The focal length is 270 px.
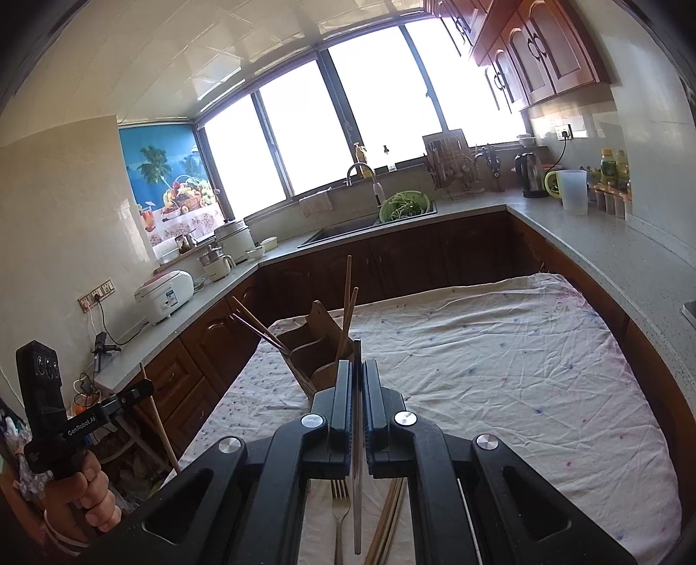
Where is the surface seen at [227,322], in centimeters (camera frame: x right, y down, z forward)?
(-65.1, 12.6, 127.0)

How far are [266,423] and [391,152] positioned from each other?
6.068 feet

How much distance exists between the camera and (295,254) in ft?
4.788

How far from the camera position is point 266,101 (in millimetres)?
1714

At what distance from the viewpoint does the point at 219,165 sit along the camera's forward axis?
2066mm

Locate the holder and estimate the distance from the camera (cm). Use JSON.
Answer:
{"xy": [320, 348], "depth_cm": 37.1}

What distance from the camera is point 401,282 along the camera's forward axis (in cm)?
139.3

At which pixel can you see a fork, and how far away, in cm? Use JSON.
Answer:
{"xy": [340, 509], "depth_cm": 25.2}

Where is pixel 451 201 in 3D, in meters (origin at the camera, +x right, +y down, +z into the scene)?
(0.557, -0.553, 1.385)

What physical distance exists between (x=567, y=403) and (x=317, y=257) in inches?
52.17

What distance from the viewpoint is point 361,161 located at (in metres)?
1.637

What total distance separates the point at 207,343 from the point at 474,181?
1692 mm

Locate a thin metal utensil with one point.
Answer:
[357, 456]

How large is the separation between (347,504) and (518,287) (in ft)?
1.751

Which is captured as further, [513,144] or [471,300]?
[513,144]

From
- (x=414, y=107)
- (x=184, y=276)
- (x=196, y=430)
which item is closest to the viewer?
(x=196, y=430)

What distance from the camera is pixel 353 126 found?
1682 millimetres

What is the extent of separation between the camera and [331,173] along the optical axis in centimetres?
192.1

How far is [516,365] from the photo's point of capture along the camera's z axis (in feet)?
1.183

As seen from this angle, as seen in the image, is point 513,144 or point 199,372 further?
point 513,144
